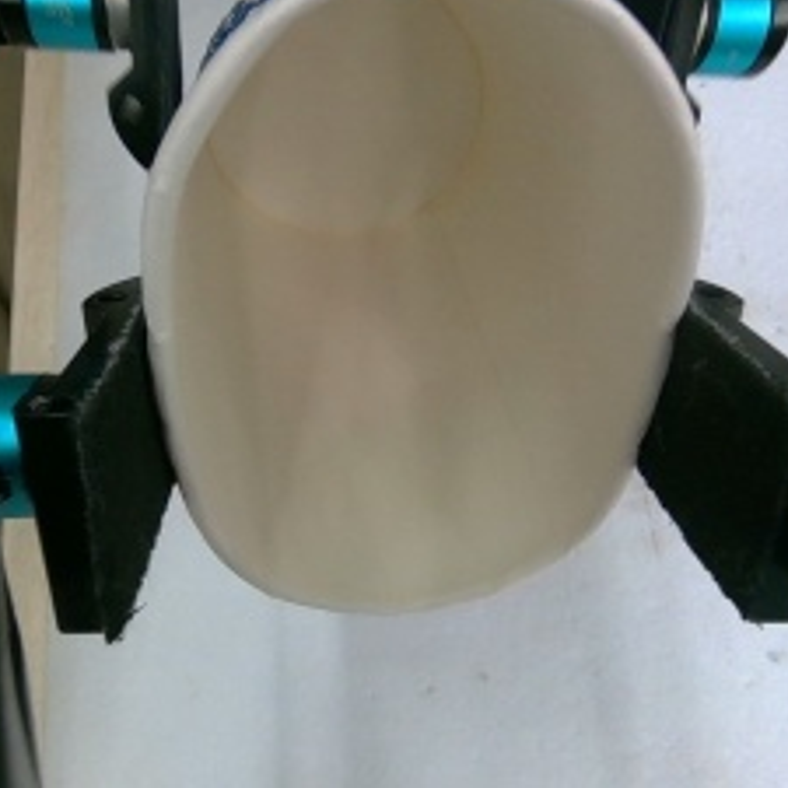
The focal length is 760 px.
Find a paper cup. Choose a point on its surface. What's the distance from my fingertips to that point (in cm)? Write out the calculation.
Where the fingertips would meet: at (403, 411), depth ≈ 11.2 cm
Paper cup: at (422, 225), depth ≈ 15.9 cm
Ahead = object depth - fingertip depth = 15.9 - 11.2 = 4.7 cm
Right of the fingertips ≈ 0.8 cm
Down from the fingertips ≈ -3.6 cm
Distance = sqrt(ahead^2 + right^2 + down^2) = sqrt(4.7^2 + 0.8^2 + (-3.6)^2) = 6.0 cm
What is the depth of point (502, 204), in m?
0.134
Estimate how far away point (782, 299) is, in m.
0.240
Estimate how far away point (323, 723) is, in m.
0.192
